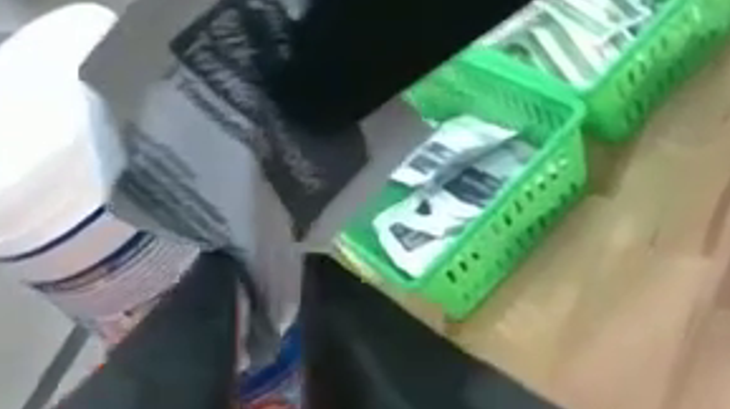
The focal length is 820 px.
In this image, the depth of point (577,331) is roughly 15 in.
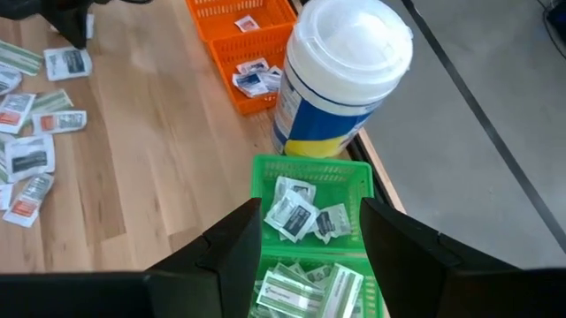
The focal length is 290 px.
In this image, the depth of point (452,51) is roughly 72 in.
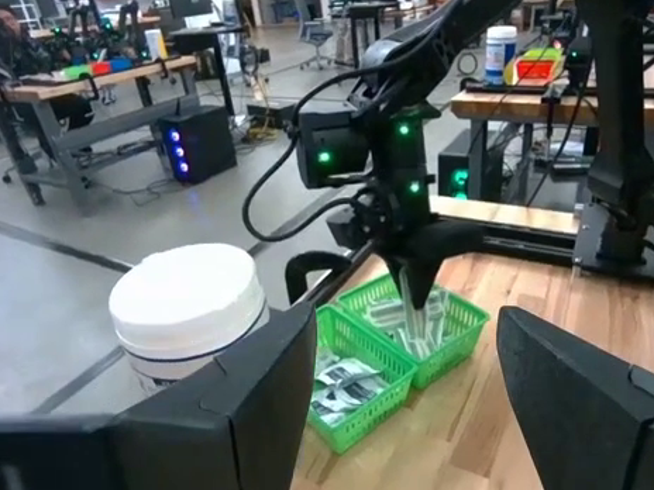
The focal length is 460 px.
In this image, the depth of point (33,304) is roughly 95 in.
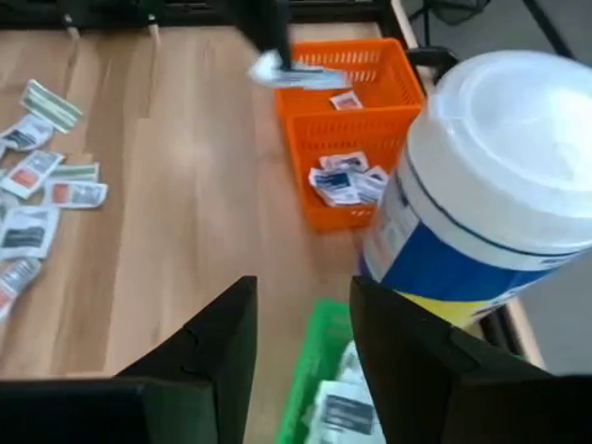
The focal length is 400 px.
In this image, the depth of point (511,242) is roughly 7 in.
